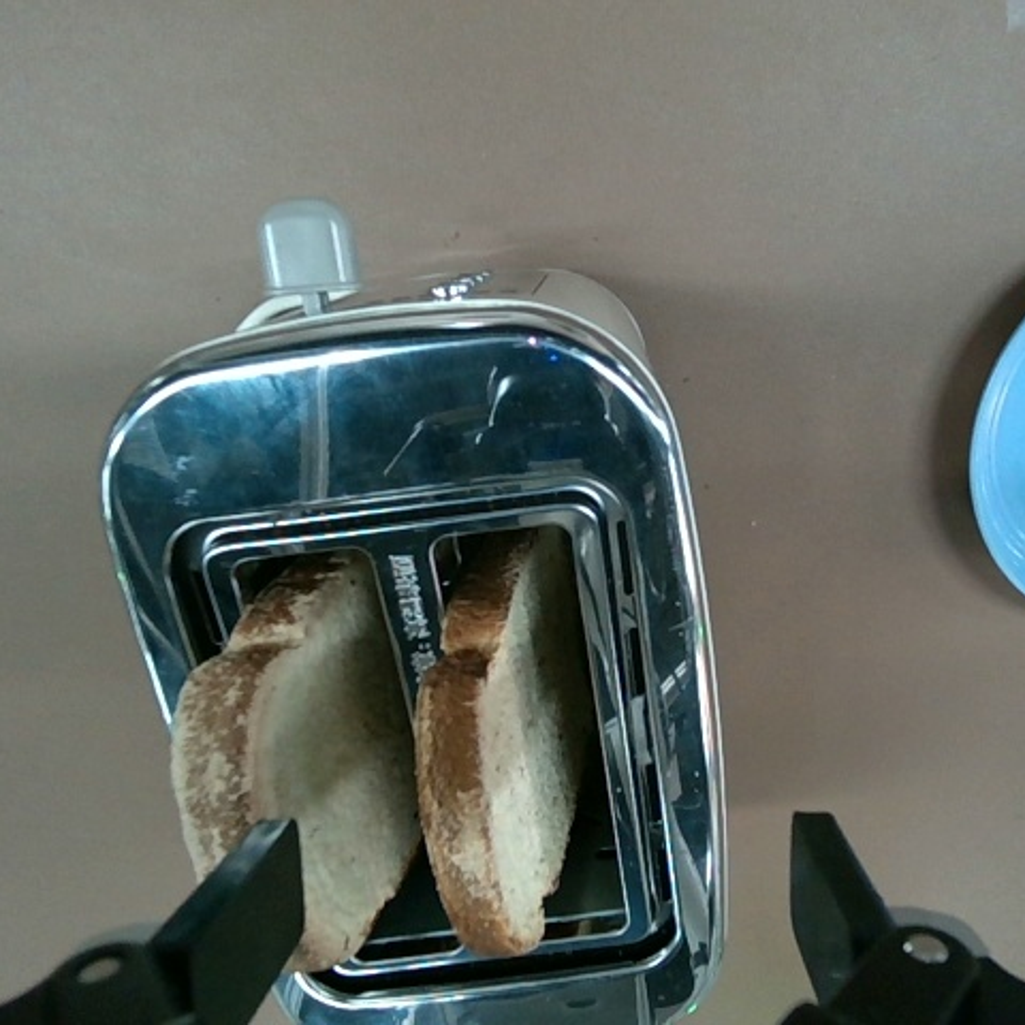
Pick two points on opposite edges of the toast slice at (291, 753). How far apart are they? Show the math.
Real span ≈ 9.8 cm
Endpoints: (258, 596), (335, 962)
Span in the image = √((335 - 258)² + (962 - 596)²) = 374 px
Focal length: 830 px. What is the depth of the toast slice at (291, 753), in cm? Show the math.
Depth = focal length · real span / span in the image = 830 · 9.8 / 374 = 21.7 cm
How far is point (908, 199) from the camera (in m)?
0.357
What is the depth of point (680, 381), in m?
0.381
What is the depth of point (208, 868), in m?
0.189
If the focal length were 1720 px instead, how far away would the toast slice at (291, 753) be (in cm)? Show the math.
Depth = focal length · real span / span in the image = 1720 · 9.8 / 374 = 45.1 cm
